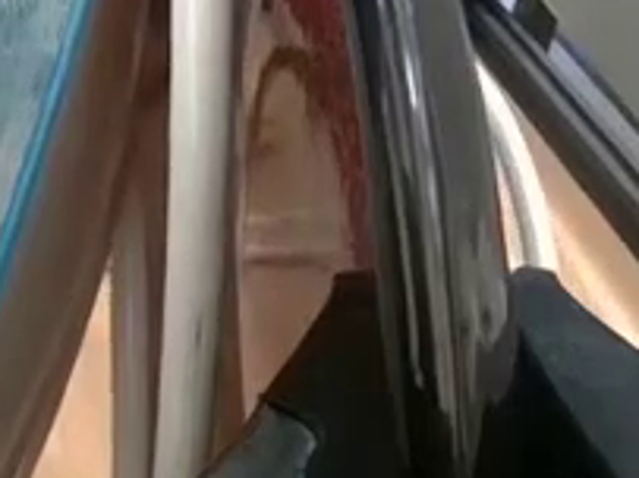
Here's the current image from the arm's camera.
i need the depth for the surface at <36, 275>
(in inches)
around 5.0in
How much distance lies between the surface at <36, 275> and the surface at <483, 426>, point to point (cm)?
around 6.9cm
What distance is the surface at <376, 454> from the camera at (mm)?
around 69mm
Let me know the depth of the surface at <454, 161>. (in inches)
around 3.2in
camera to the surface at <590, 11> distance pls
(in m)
around 0.143m
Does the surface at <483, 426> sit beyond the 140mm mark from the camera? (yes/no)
no
